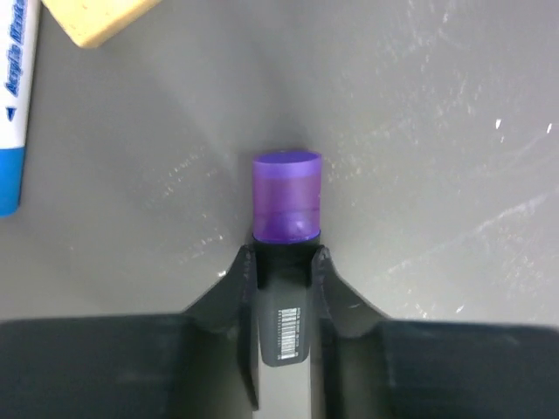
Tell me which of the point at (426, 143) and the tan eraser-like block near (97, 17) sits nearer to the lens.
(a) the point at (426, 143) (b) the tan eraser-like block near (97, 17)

b

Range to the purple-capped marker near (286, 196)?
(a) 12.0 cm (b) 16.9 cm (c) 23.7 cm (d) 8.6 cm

a

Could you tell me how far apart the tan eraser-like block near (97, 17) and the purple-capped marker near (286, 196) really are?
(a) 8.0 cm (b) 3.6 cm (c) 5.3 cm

a

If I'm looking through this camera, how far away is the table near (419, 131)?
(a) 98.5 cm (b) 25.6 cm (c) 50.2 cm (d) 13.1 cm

d

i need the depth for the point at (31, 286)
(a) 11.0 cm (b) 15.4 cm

b

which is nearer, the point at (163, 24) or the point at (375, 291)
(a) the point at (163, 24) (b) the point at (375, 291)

a

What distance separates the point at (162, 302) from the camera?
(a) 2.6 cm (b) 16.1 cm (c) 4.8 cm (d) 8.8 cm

b

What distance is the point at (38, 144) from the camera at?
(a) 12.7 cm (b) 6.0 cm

a

